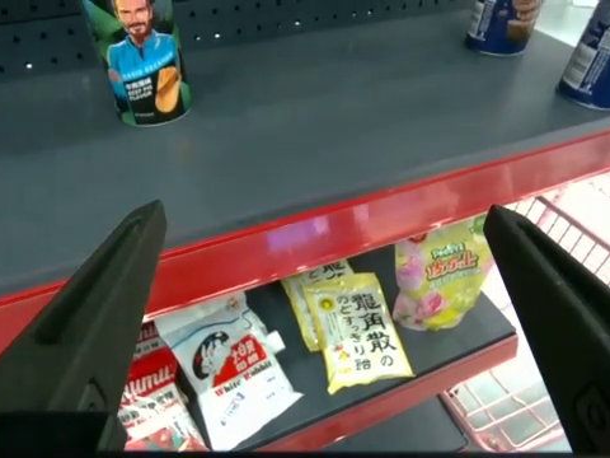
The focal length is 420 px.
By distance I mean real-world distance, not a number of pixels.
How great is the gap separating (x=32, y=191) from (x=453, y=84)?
1.234 feet

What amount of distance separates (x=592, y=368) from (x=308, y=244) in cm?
20.7

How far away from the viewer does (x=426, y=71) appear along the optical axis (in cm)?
43.3

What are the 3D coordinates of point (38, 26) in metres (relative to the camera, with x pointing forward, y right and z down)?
(0.405, -0.263, -0.200)

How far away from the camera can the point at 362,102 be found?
382 millimetres

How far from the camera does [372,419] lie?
625 mm

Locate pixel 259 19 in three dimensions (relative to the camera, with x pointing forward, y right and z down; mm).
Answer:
(482, -53, -242)

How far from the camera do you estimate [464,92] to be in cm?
39.7

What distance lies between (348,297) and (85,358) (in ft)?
2.09

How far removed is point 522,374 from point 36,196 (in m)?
1.26

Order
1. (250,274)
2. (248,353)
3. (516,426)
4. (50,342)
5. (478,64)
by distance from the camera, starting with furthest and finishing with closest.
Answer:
(516,426), (248,353), (478,64), (250,274), (50,342)

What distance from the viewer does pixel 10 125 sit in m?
0.36

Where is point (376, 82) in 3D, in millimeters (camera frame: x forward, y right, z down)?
(413, 70, -144)

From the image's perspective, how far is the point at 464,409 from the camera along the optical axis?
3.236 ft

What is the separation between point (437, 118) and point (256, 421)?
454 mm

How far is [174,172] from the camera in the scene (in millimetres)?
305

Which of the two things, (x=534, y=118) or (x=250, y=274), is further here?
(x=534, y=118)

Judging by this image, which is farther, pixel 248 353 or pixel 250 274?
pixel 248 353

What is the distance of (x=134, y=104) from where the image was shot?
34.1 cm

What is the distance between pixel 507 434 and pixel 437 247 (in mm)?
671

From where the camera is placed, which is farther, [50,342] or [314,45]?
[314,45]

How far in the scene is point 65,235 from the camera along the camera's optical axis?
25.7 centimetres

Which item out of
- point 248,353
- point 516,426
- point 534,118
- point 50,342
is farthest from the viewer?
point 516,426
